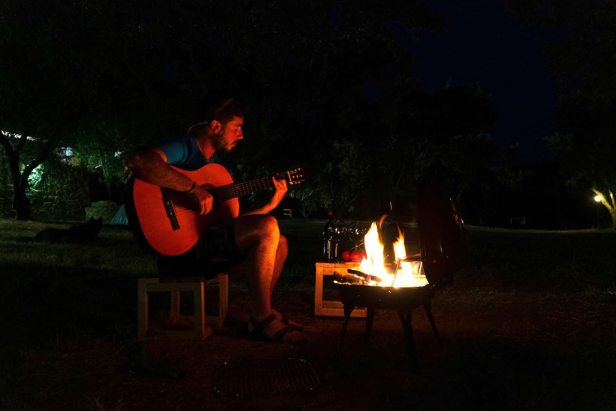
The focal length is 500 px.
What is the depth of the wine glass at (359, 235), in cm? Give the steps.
Edges: (359, 221), (359, 251)
Actual span ≈ 28.4 cm
Apparent span = 251 - 221 = 30 px
Distance from the camera = focal length × actual span / apparent span = 500 × 28.4 / 30 = 473.3 cm
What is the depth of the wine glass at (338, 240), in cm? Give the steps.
Edges: (337, 220), (340, 260)
Actual span ≈ 38.2 cm
Apparent span = √((340 - 337)² + (260 - 220)²) = 40 px
Distance from the camera = focal length × actual span / apparent span = 500 × 38.2 / 40 = 477.5 cm
